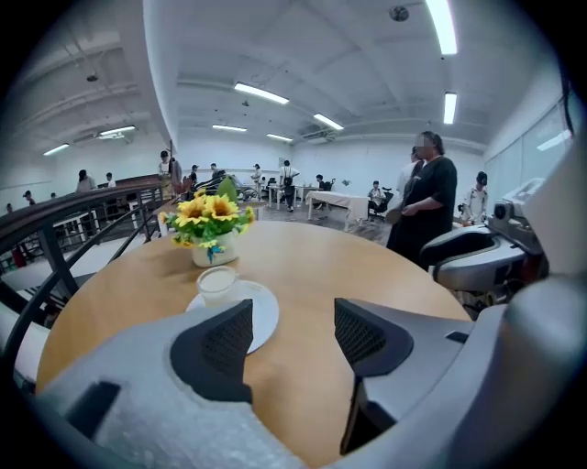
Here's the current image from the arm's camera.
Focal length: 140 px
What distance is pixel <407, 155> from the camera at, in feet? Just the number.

10.6

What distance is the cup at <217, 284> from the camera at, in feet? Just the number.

0.5

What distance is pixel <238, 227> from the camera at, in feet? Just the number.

1.0

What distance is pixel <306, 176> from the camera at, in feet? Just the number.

19.7

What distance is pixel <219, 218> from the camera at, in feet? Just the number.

0.9

